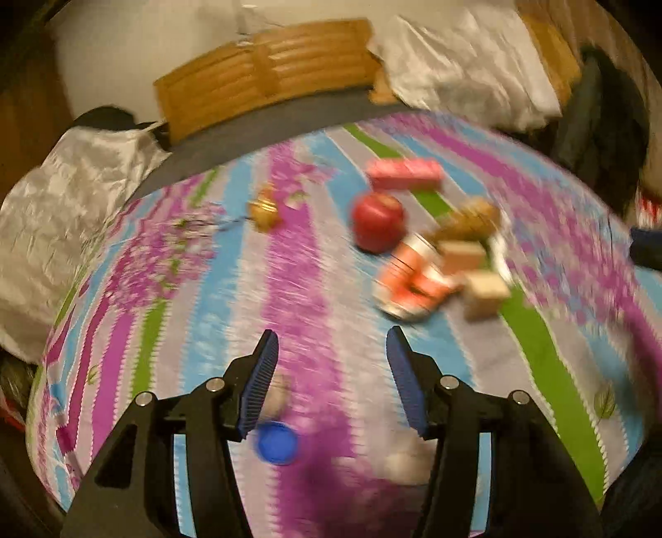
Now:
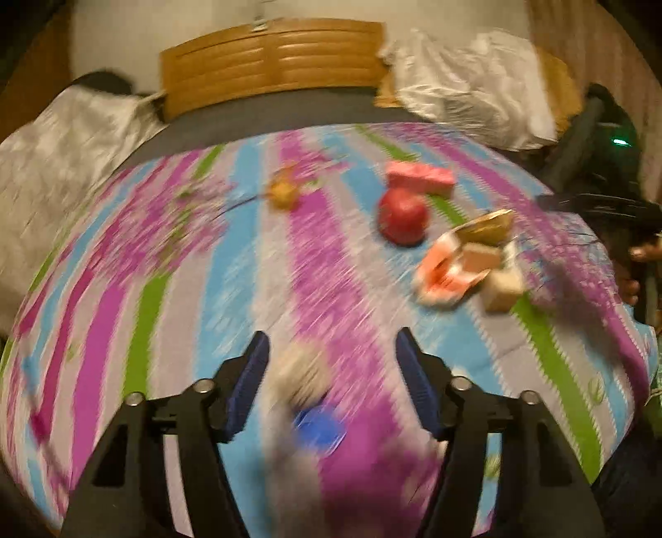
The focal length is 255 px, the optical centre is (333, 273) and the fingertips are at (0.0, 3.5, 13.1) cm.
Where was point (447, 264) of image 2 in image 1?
[420, 269]
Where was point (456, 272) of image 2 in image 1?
[431, 277]
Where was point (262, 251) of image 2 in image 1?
[245, 273]
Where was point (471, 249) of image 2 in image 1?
[448, 250]
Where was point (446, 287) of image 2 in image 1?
[420, 295]
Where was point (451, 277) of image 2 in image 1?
[425, 284]
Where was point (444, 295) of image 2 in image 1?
[416, 304]
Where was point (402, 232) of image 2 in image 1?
[376, 239]
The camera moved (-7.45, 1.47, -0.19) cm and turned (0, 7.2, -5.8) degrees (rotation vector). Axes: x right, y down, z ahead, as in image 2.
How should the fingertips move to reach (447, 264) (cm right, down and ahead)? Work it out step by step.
In image 1: (420, 269)
Lens distortion: too large to triangulate
Depth by eye ~ 27.5 cm
Right of the camera ~ 13.2 cm
Down from the camera ~ -1.1 cm
Offset = (right, down, depth) - fingertips = (13.2, -1.1, 27.5) - (0.0, 3.5, 13.1) = (13.2, -4.6, 14.4) cm
Between the fingers? no
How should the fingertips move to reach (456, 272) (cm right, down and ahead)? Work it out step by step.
In image 1: (431, 277)
Lens distortion: too large to triangulate
Depth by eye ~ 27.2 cm
Right of the camera ~ 14.3 cm
Down from the camera ~ -0.1 cm
Offset = (right, down, depth) - fingertips = (14.3, -0.1, 27.2) - (0.0, 3.5, 13.1) = (14.3, -3.6, 14.1) cm
Between the fingers? no
